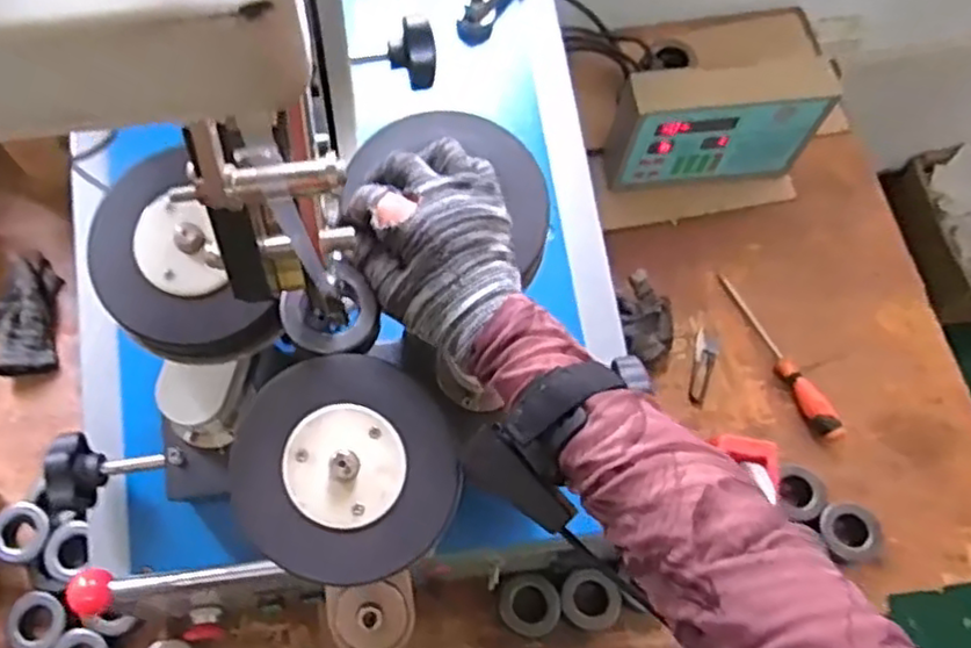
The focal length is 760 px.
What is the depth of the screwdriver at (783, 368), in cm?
88.9
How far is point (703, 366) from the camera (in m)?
0.899
